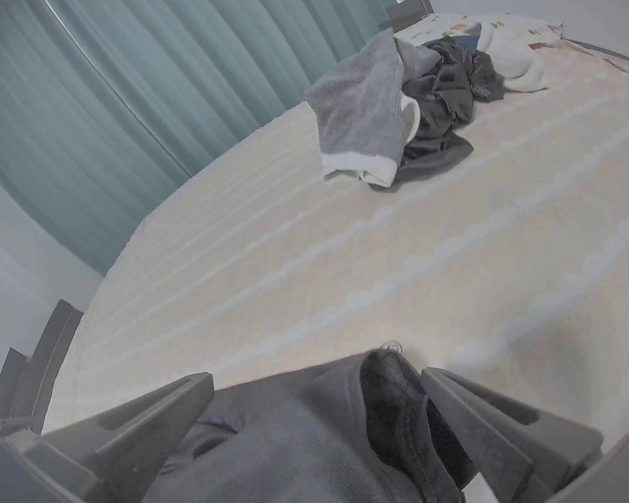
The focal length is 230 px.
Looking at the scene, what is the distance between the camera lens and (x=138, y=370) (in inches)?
10.37

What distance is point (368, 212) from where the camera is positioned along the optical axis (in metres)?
0.238

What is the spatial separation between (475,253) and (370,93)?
22.1 cm

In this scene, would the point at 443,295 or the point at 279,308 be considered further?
the point at 279,308

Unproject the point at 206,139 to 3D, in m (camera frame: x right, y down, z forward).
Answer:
(-0.700, -0.733, 1.318)

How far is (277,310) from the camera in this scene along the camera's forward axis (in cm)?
21.0

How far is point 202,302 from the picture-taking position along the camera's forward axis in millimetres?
284

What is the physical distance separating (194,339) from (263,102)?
142.4 cm

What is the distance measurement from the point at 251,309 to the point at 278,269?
0.174ft

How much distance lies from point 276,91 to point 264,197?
3.888ft

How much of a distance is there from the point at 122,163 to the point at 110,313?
1.372m

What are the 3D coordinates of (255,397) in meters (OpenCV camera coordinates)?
(-0.042, 0.105, 0.144)

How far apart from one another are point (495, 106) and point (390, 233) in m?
0.295

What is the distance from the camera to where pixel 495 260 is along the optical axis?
0.139 m

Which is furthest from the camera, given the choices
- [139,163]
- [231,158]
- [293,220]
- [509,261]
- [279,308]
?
[139,163]

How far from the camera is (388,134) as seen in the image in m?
0.224

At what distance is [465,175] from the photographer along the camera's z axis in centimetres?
20.3

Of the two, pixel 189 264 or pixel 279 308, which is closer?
pixel 279 308

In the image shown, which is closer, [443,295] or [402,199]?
[443,295]

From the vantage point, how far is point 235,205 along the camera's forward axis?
1.493 feet

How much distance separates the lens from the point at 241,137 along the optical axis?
135.4 centimetres

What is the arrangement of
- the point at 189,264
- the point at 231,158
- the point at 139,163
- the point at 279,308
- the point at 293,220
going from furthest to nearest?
the point at 139,163 > the point at 231,158 > the point at 189,264 > the point at 293,220 > the point at 279,308

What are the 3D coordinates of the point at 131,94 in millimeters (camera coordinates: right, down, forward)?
(-1124, -989, 1002)
